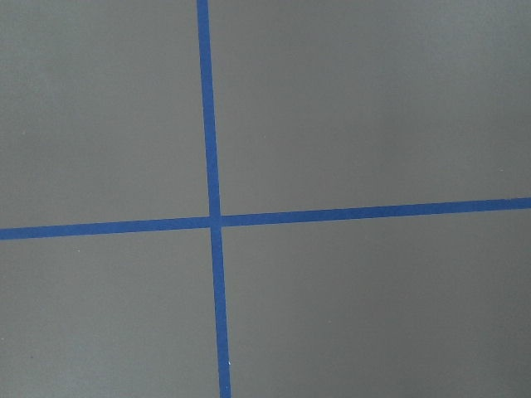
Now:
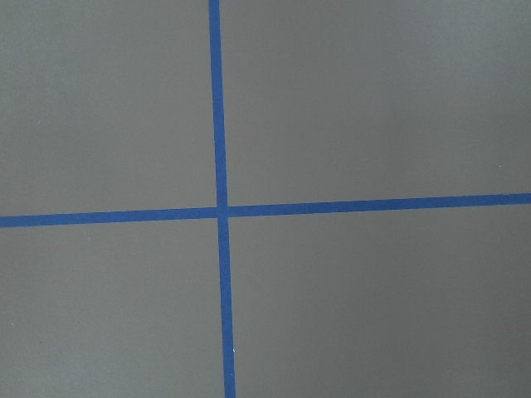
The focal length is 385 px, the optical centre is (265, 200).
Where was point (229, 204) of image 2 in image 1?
[222, 213]
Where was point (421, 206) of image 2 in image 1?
[419, 213]
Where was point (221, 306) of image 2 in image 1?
[216, 318]
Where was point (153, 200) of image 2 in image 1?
[143, 210]
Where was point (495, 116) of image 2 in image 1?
[496, 118]
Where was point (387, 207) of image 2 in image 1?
[385, 214]
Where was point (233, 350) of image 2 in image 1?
[229, 362]
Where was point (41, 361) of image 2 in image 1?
[32, 376]
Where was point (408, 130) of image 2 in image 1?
[406, 134]
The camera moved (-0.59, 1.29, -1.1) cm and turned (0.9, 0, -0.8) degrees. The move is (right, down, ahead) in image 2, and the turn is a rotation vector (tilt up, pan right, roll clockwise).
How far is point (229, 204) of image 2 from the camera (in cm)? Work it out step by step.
Match in image 1: (222, 213)
Lens distortion: small
With the camera's turn undone = (222, 213) rotated by (-0.9, 0, 0.8) degrees = (222, 218)
Parallax in y = 218 - 204 = 14 px
Pixels from centre = 218 - 200 = 18 px
Depth = (focal length * move down - pixels from centre * move ahead) / parallax = (385 * 1.29 - 18 * (-1.1)) / 14 = (496.65 - (-19.8)) / 14 = 516.45 / 14 = 36.9 cm
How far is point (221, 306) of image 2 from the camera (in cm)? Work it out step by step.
Match in image 1: (216, 318)
Lens distortion: small
With the camera's turn undone = (216, 318) rotated by (-0.9, 0, 0.8) degrees = (214, 324)
Parallax in y = 324 - 306 = 18 px
Pixels from centre = 324 - 200 = 124 px
Depth = (focal length * move down - pixels from centre * move ahead) / parallax = (385 * 1.29 - 124 * (-1.1)) / 18 = (496.65 - (-136.4)) / 18 = 633.05 / 18 = 35.2 cm
